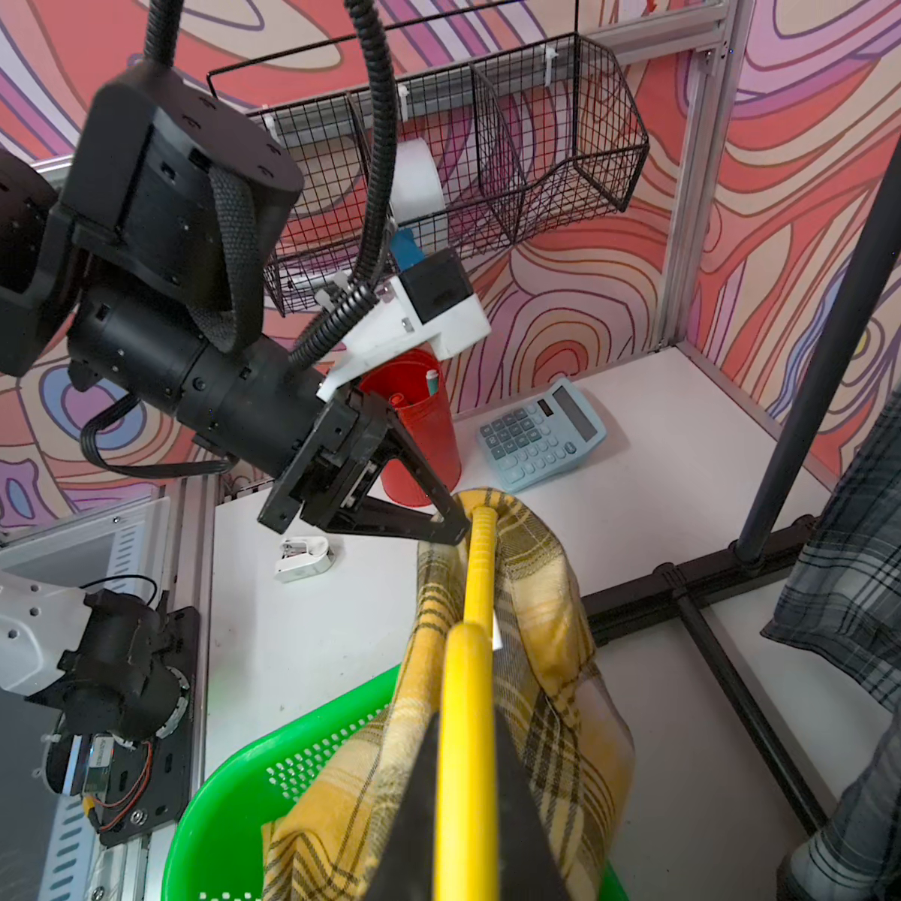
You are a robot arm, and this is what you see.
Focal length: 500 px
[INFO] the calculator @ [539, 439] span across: 14.7 cm
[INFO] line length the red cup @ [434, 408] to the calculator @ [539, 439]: 17.3 cm
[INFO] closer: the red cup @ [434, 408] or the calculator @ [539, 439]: the red cup
